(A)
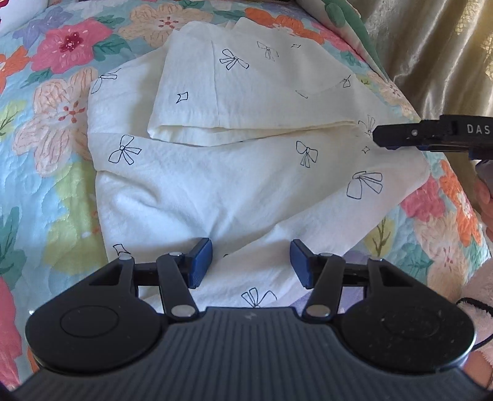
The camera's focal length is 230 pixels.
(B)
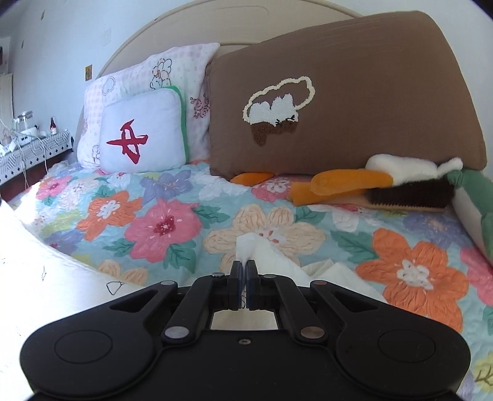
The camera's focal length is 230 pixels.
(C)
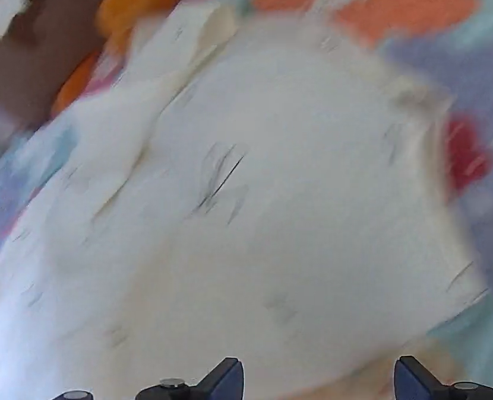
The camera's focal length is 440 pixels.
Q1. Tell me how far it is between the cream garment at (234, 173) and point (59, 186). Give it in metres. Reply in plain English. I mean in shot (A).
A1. Approximately 0.151 metres.

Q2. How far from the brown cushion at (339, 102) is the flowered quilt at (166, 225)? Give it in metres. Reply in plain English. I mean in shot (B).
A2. Looks like 0.374 metres.

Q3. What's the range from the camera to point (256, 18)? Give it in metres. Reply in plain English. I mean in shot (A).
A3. It's 0.362 metres away.

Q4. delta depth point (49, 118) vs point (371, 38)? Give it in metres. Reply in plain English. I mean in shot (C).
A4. That's about 0.284 metres.

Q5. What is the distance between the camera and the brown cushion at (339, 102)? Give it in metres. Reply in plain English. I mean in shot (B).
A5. It's 0.353 metres away.

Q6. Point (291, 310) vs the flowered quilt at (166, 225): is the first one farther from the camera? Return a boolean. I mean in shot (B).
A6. False

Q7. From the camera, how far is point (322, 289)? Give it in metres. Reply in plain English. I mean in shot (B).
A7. Approximately 0.083 metres.

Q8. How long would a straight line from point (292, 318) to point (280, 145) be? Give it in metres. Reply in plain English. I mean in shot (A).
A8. Just about 0.147 metres.

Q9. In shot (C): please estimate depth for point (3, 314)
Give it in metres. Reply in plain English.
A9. Its depth is about 0.376 metres.

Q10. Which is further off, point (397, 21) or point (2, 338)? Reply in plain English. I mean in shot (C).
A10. Farther: point (2, 338)

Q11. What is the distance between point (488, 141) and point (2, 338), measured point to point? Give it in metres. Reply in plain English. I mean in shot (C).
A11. approx 0.417 metres

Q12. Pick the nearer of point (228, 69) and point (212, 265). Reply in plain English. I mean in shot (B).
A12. That would be point (212, 265).

